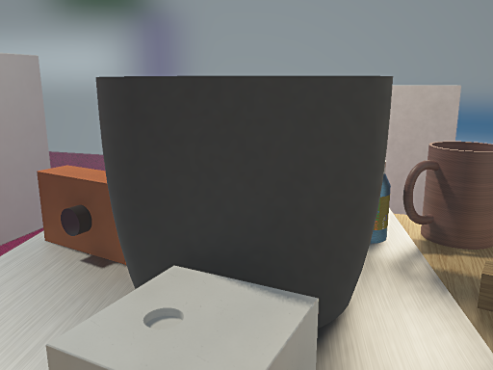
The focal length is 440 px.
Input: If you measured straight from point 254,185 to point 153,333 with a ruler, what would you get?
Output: About 10.1 cm
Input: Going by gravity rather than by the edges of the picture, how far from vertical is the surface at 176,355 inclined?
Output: About 90°
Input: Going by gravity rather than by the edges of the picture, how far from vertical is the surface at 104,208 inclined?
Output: About 0°
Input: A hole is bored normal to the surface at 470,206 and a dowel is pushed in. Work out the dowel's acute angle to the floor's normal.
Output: About 90°
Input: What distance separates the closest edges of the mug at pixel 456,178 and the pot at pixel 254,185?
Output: About 8.5 cm
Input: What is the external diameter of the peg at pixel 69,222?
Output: About 2.9 cm
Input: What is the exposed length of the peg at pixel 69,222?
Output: About 1.5 cm
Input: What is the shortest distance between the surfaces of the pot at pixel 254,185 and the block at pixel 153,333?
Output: About 1.4 cm
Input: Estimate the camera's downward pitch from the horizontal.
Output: About 14°
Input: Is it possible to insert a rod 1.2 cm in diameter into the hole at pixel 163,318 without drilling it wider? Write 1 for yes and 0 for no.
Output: 1
